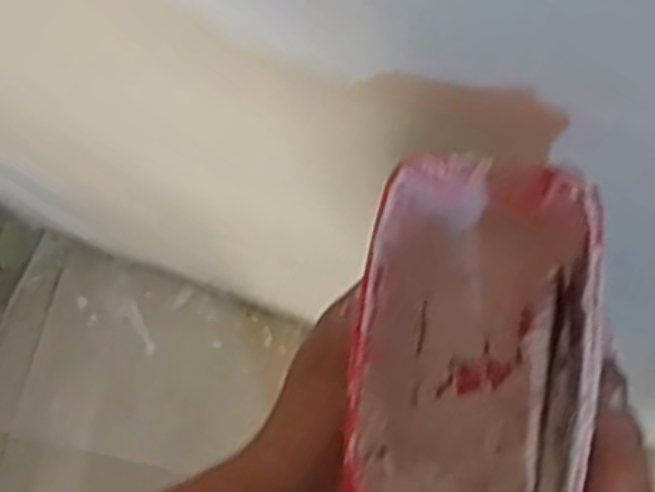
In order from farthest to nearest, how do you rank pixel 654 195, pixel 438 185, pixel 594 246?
1. pixel 654 195
2. pixel 438 185
3. pixel 594 246

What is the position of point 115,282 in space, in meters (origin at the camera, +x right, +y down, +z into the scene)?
(-0.463, 0.077, 1.995)

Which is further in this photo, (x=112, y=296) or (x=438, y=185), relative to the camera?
(x=112, y=296)

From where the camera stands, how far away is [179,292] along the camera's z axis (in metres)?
1.971

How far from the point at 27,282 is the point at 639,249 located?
1549 mm

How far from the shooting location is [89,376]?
76.85 inches

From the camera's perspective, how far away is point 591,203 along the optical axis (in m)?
0.374

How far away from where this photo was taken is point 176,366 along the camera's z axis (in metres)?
1.929

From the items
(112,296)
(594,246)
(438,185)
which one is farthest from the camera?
(112,296)

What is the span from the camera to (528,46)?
813 mm

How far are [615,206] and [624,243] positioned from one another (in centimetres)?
3.7

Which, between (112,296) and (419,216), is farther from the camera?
(112,296)

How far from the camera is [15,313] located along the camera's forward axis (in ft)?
6.661

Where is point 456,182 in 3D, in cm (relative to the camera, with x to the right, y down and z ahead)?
(6.2, -3.0, 41.9)

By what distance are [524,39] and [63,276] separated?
4.824 feet

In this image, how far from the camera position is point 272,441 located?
0.433m

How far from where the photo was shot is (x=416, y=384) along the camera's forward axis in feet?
1.494

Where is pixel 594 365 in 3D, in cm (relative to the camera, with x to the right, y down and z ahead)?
(11.1, 4.9, 36.7)

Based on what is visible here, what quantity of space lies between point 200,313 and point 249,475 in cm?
153.9

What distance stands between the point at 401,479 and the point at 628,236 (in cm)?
49.9

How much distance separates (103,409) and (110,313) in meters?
0.202

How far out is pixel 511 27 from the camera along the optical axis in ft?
2.697
